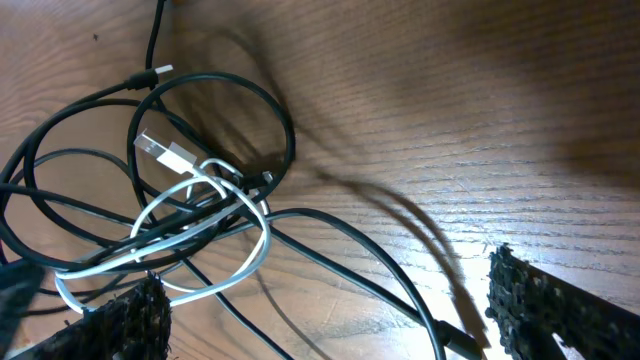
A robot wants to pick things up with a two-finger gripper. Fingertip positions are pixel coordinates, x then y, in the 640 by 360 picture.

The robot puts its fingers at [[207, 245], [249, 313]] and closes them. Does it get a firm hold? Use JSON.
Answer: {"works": false, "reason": "blocked"}

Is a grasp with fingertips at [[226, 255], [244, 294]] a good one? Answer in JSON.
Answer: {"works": true}

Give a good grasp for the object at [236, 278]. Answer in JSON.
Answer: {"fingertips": [[228, 255], [244, 294]]}

